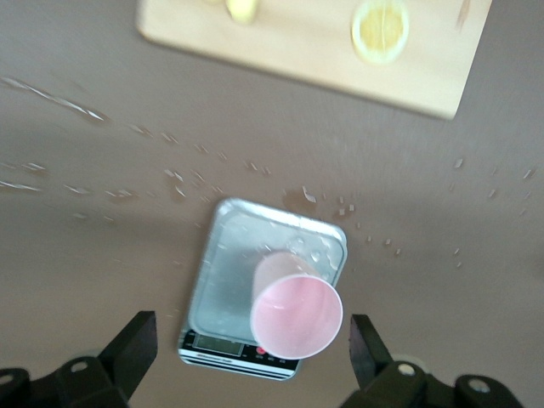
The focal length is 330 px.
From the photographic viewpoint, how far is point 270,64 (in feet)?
1.055

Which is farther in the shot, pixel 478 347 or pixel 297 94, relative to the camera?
pixel 478 347

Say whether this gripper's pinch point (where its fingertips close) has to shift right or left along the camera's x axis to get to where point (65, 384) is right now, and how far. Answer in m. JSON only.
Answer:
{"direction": "left", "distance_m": 0.051}

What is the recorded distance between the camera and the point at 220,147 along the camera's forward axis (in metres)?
0.349

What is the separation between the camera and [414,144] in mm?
373

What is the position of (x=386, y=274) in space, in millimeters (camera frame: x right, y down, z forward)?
(139, 83, 408)

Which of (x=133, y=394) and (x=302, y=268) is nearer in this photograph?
(x=302, y=268)

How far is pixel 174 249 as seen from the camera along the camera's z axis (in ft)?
1.209

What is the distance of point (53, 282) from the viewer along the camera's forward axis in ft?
1.185

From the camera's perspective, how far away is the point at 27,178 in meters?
0.333

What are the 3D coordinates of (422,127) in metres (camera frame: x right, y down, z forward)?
(0.166, -0.090, 0.369)

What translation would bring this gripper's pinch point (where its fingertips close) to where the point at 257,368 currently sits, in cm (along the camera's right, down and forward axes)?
(-1.0, 13.0, 22.7)

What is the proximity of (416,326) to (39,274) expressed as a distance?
1.506 ft

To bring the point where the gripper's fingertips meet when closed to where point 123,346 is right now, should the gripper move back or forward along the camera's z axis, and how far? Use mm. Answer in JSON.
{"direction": "back", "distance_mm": 46}

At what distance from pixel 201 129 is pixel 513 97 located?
0.355 m

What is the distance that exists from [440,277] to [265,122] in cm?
29.4

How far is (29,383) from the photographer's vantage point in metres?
0.101

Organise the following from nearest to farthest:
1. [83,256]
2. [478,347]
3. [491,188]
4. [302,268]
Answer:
[302,268] → [83,256] → [491,188] → [478,347]

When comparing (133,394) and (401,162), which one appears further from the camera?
(133,394)

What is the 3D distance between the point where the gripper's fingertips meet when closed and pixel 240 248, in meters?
0.175

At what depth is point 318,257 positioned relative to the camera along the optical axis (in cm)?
34.8

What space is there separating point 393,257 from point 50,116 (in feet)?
1.328

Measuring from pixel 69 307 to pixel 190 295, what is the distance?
13.6 cm

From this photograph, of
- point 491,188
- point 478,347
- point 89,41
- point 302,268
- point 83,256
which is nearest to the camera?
point 302,268

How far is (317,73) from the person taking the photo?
329 mm

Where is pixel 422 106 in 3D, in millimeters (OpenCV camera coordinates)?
(161, -110, 356)

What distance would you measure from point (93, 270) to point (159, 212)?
0.101 meters
